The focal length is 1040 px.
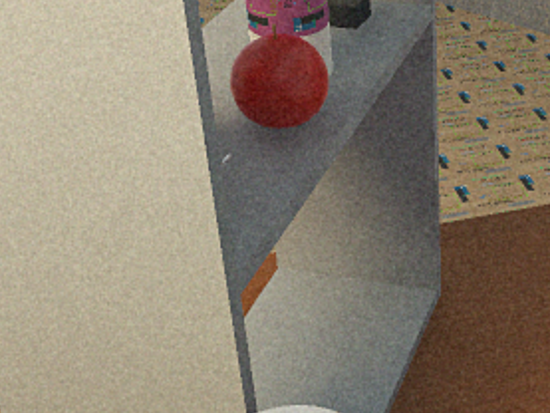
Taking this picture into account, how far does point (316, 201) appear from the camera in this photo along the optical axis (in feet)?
3.486

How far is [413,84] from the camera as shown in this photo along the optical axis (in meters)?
0.949

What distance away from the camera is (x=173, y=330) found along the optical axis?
0.605 meters

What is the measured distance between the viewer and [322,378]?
970 mm

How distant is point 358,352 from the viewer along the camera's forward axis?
995 millimetres

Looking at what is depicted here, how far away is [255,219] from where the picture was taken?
2.073 feet

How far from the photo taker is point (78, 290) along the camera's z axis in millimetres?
617

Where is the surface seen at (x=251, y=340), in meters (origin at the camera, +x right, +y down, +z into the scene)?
(-0.022, 0.131, 1.029)

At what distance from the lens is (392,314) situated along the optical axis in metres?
1.038

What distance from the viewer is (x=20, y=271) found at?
0.626m
